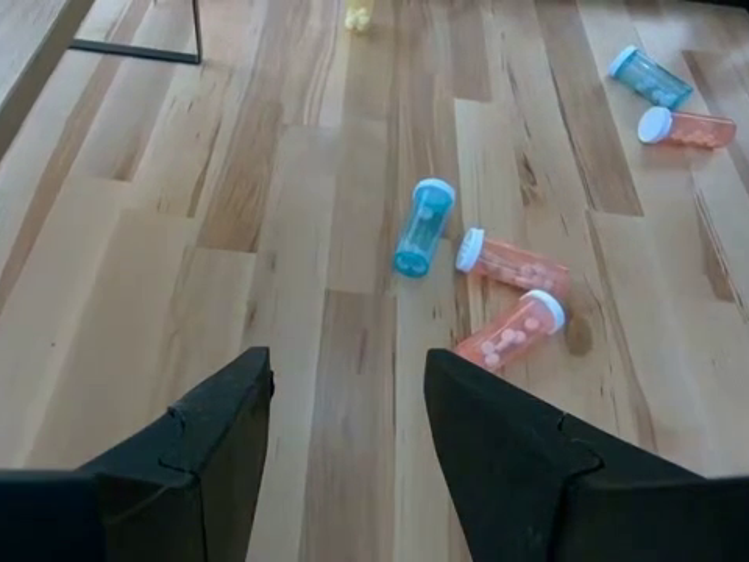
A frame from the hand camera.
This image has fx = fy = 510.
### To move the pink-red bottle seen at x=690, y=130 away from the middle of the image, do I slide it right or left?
right

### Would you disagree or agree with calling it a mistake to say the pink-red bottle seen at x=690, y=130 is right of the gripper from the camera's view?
disagree

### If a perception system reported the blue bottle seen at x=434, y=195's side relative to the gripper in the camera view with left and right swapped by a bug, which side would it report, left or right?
left

